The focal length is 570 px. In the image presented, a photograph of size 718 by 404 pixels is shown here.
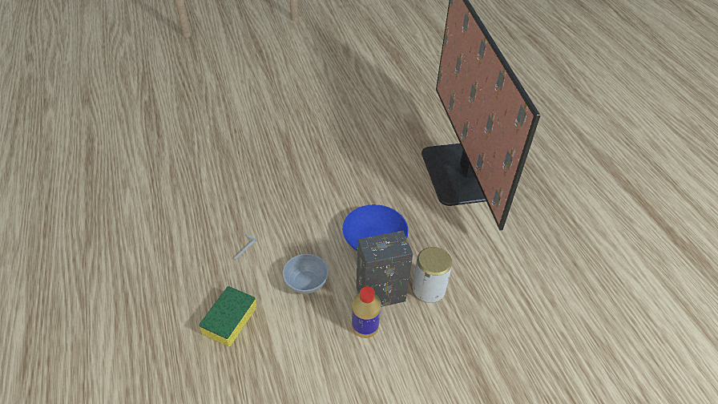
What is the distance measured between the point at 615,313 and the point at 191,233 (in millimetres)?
981

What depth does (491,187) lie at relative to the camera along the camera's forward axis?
1300mm

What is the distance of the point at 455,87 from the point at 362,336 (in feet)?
2.25

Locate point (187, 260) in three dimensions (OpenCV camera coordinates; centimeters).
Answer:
(-39.3, 13.4, 130.6)

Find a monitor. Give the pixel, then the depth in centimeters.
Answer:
[479, 119], 132.4 centimeters

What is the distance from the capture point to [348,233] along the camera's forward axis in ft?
4.41

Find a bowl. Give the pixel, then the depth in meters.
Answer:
(305, 273), 1.284 meters

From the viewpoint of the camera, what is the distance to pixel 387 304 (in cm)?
123.2

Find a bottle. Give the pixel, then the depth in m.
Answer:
(365, 313), 1.117 m

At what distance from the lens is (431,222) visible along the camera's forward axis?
4.600 ft

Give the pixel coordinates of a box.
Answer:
(385, 266)

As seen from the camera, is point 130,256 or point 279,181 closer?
point 130,256

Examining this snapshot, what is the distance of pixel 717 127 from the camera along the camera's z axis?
1680 millimetres

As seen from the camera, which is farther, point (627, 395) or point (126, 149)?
point (126, 149)

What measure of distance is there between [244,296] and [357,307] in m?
0.25

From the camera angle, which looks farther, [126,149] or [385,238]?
[126,149]

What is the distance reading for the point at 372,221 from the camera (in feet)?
4.55

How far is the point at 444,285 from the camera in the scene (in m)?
1.21

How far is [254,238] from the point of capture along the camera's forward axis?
53.02 inches

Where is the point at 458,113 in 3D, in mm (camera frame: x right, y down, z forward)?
(257, -228, 1464)

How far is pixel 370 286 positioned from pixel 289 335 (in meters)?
0.20
